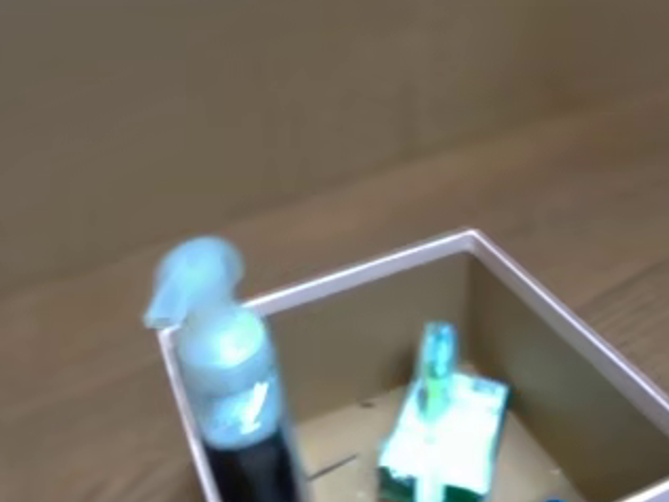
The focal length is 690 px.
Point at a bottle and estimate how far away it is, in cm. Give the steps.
Location: (225, 350)
Edge pixels: (196, 415), (281, 383)
Size in the image = √((281 - 196)² + (415 - 383)²) = 91 px
True size ≈ 4.0 cm
Depth = focal length · true size / size in the image = 690 · 4.0 / 91 = 30.3 cm
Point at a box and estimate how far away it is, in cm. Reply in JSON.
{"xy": [606, 450], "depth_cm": 33.7}
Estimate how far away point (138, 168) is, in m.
0.578
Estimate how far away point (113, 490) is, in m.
0.408
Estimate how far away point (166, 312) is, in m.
0.266
